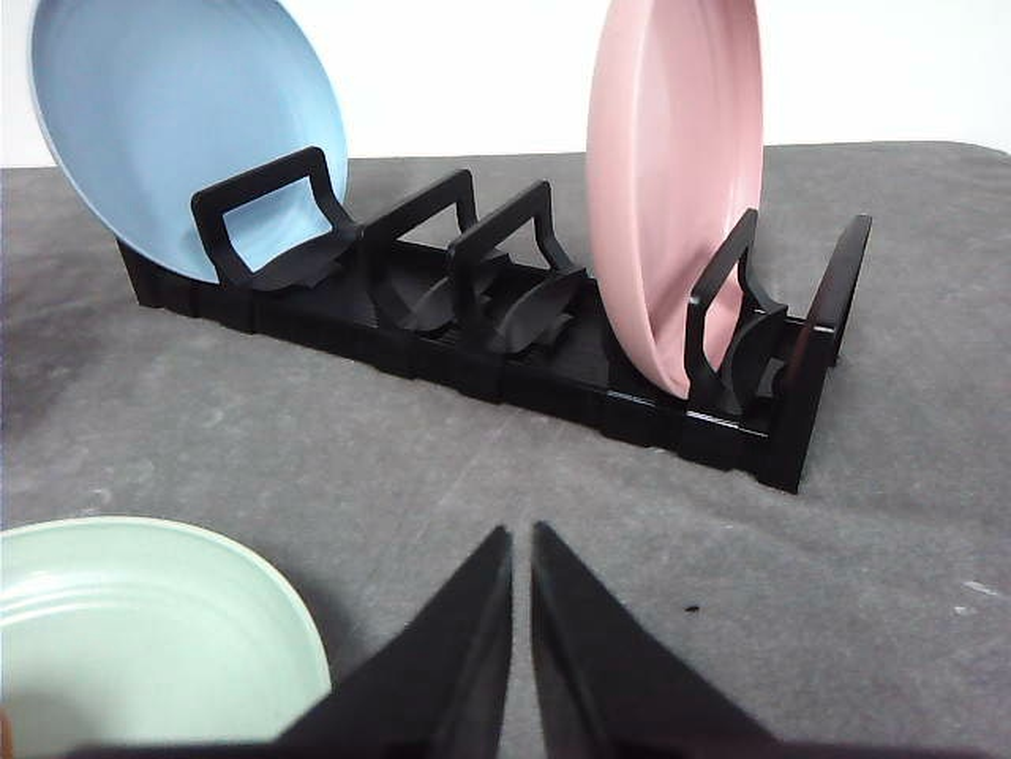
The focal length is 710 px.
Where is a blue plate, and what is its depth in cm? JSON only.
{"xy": [166, 95], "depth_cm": 42.4}
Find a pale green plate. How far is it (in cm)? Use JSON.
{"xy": [152, 631], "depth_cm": 24.0}
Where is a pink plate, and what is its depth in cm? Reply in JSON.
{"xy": [675, 109], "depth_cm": 33.9}
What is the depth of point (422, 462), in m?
0.320
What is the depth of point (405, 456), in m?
0.324
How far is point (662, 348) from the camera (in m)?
0.296
